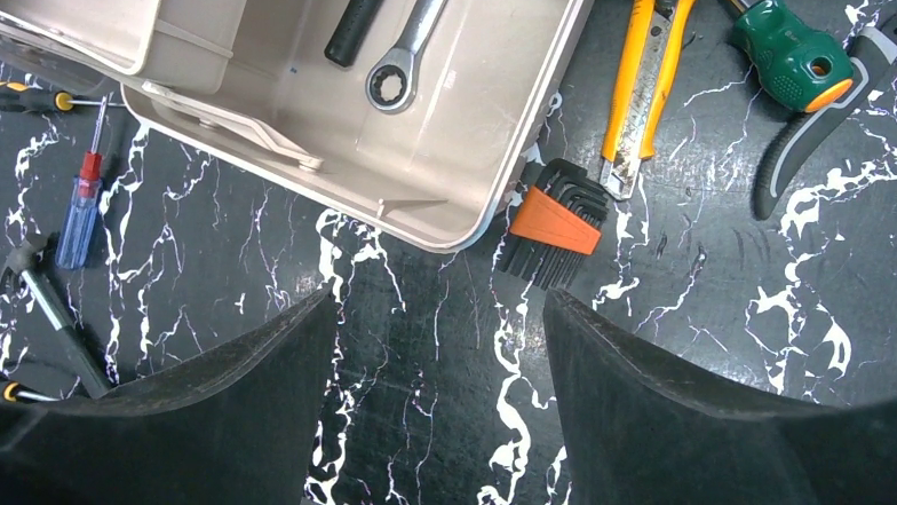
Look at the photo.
Query: In 3D, how far are the fingertips from the stubby green screwdriver at (799,57)? (in centimetres) No need to be exact. Just the number.
Result: 22
Query: Should the hand be moved left or right to match up with the wrench at (398,64)?
Result: left
Query: Must the jaws be moved left so they line up with the blue-and-red screwdriver at (81,212)? Yes or no?
Result: Yes
